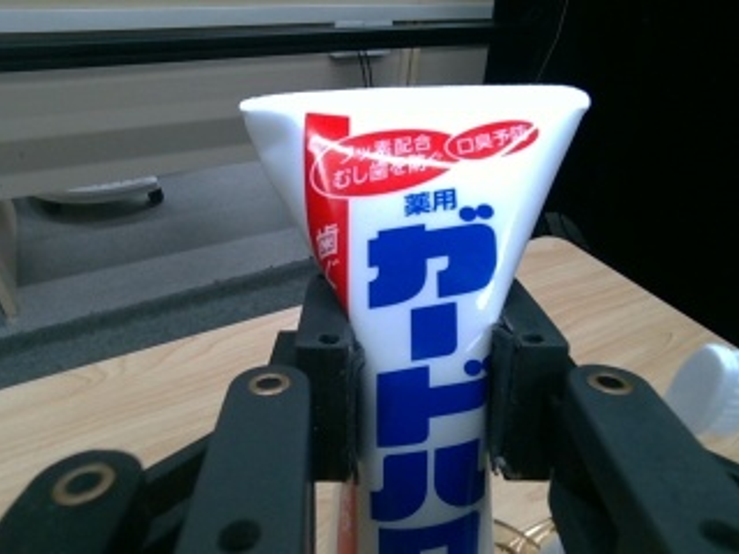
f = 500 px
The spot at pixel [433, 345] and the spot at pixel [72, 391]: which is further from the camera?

The spot at pixel [72, 391]

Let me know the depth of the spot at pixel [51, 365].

Around 107.0 cm

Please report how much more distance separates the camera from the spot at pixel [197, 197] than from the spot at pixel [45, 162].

Around 64.9 cm

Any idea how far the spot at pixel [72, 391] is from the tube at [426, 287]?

Around 36.4 cm

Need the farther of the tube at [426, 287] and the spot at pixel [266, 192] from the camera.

The spot at pixel [266, 192]

